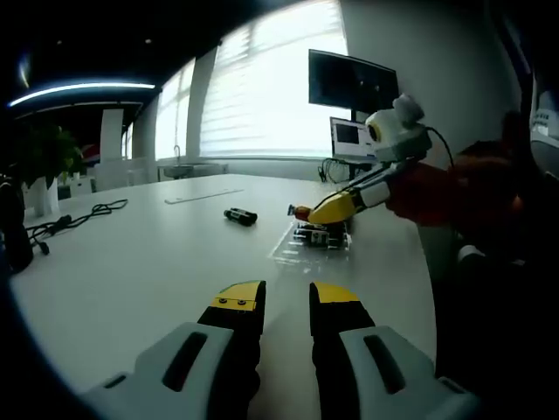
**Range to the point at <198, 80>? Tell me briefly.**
Estimated at 2067 mm.

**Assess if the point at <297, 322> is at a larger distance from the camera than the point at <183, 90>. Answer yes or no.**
No

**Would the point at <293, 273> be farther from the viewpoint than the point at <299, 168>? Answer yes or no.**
No

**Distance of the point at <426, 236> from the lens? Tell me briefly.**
Estimated at 925 mm.

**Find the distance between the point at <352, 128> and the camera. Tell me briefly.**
It's about 929 mm away.

